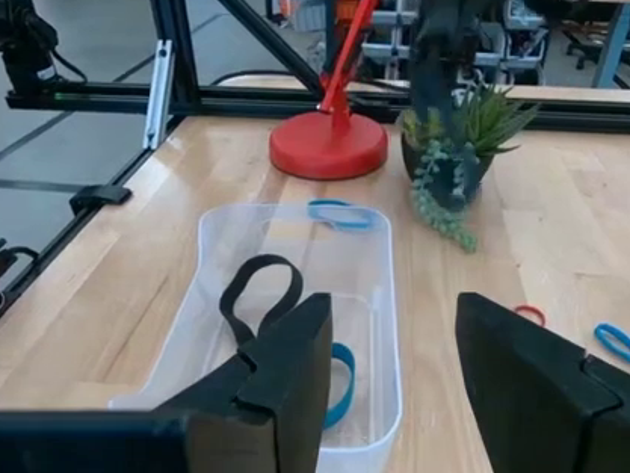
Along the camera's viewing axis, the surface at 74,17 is 4171 mm out.
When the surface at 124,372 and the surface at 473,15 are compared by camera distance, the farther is the surface at 124,372.
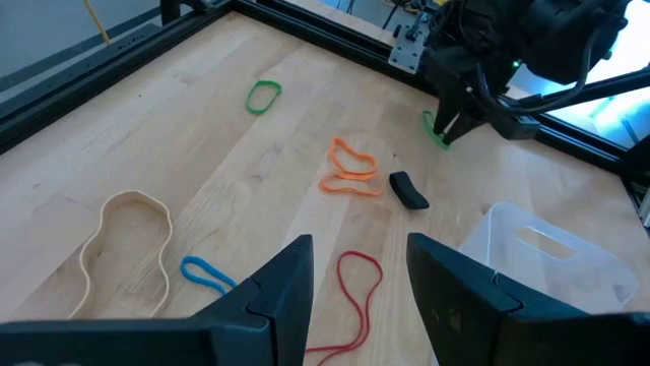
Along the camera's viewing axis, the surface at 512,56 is 360 mm out.
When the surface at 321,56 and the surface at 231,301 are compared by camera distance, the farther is the surface at 321,56.
